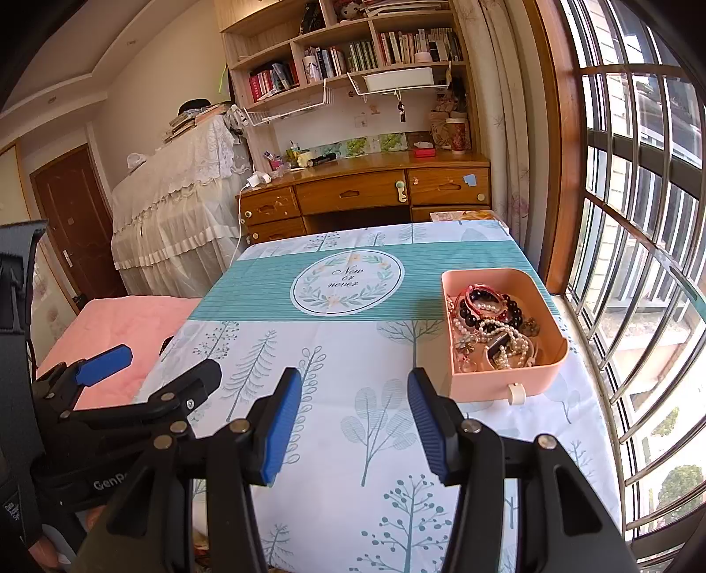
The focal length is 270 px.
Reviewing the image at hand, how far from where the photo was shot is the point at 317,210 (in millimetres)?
1158

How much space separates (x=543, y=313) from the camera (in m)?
0.266

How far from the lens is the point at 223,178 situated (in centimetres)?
122.2

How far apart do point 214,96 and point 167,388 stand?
1.930m

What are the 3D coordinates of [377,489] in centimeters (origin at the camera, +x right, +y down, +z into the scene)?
(2.1, 16.4, 19.6)

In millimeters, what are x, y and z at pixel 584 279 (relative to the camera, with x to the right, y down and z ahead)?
(828, -87, 705)

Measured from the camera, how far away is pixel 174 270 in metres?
1.437

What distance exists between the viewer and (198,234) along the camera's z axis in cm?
126.0

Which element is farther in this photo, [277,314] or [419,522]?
[277,314]

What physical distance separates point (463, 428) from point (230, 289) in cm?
56.0

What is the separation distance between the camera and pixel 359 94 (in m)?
0.955

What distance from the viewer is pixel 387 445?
23.0cm

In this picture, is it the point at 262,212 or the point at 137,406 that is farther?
the point at 262,212

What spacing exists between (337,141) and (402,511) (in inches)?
66.19

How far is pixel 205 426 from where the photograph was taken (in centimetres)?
27.8

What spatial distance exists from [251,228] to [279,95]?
0.735 meters

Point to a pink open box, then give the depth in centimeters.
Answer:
[510, 381], 21.6 centimeters

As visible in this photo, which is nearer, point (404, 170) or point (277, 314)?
point (277, 314)

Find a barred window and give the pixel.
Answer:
[640, 243]
